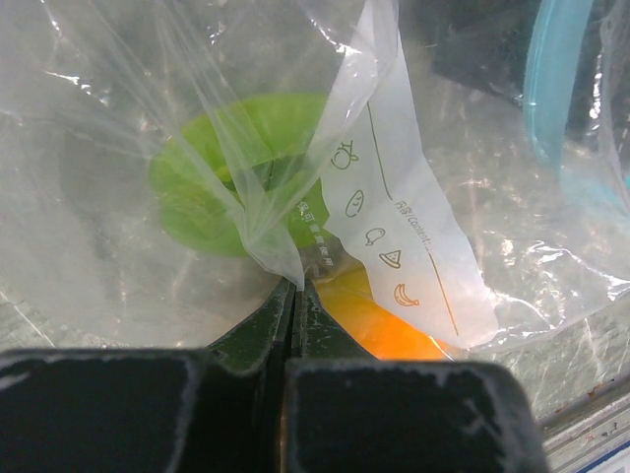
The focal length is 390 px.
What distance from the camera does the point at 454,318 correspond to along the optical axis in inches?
6.04

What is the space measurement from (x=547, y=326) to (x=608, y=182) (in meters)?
0.101

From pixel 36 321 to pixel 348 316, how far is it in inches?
5.20

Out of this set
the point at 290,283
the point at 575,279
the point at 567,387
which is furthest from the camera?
the point at 567,387

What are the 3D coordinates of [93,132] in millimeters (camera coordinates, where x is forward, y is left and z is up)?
(147, 85, 41)

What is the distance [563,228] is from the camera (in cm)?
24.2

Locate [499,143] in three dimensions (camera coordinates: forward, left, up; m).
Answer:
(0.208, -0.101, 0.052)

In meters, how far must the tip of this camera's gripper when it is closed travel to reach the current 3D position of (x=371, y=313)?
0.028

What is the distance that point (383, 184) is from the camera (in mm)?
162

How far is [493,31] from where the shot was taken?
18.5cm

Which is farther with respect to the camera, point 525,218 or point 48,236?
point 525,218

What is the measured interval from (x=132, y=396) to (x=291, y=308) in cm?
7.9

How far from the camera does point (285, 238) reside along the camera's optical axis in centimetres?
17.0

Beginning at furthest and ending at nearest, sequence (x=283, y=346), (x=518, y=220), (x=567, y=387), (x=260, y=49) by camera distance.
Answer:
1. (x=567, y=387)
2. (x=518, y=220)
3. (x=260, y=49)
4. (x=283, y=346)

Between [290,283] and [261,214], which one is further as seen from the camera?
[261,214]

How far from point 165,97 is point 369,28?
0.091m

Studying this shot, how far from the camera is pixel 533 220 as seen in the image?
234 mm

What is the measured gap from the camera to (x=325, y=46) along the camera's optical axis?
0.164 m

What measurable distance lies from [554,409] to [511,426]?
34.4 cm

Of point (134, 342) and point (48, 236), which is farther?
point (134, 342)

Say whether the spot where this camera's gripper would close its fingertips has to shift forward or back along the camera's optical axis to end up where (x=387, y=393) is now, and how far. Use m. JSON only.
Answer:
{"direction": "back", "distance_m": 0.117}

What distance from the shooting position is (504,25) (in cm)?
18.6

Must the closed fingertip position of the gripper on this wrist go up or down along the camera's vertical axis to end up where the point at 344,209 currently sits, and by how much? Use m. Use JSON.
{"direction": "up", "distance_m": 0.031}

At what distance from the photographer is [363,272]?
17.3cm

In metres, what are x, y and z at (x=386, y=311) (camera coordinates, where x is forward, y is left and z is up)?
(0.160, -0.030, -0.030)

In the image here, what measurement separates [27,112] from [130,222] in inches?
2.07

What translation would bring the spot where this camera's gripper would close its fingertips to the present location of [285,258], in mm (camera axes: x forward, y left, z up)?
(18, 13, 10)
